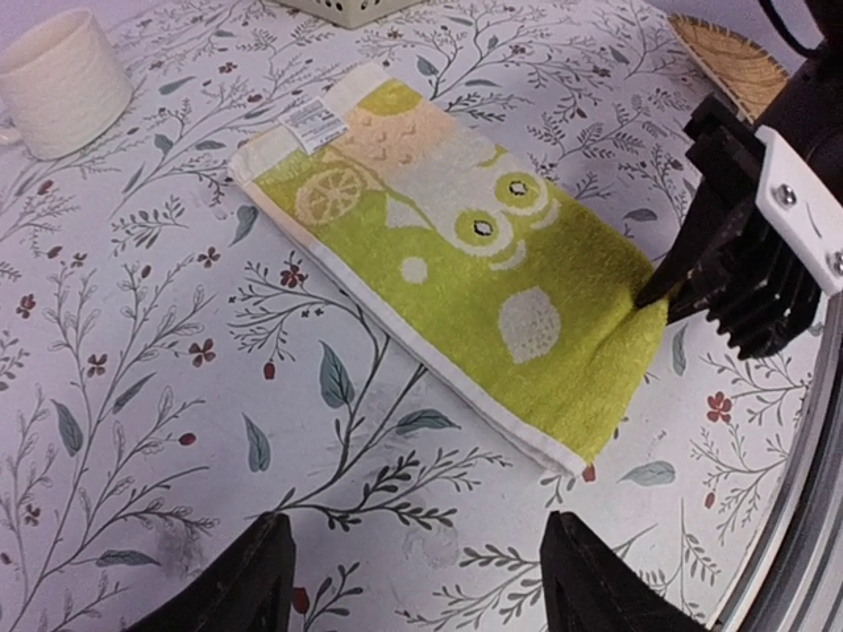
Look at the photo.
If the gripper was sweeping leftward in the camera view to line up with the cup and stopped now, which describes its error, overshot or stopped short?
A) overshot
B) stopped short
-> B)
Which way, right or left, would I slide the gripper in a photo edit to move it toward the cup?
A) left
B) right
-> A)
